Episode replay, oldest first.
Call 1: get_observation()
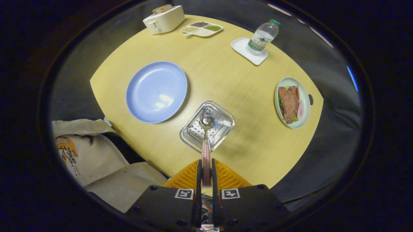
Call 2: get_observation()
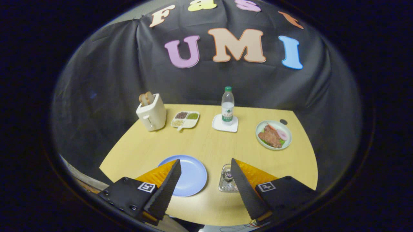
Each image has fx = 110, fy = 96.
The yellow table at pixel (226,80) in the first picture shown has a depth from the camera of 11.8 in.
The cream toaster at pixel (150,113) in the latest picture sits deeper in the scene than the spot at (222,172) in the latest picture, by 6.0 in.
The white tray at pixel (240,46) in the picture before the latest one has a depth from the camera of 11.5 in.
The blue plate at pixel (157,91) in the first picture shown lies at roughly 11.3 in from the camera.
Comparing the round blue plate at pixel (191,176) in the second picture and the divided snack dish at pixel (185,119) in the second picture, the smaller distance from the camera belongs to the round blue plate.
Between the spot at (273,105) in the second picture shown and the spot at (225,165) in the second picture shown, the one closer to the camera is the spot at (225,165) in the second picture shown.
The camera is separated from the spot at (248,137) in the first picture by 12.2 in.
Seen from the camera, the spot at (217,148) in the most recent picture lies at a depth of 17.7 in.
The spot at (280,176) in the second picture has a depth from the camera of 11.2 in.
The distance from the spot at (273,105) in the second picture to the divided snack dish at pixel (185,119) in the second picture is 25.1 in.
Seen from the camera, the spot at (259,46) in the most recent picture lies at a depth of 17.3 in.
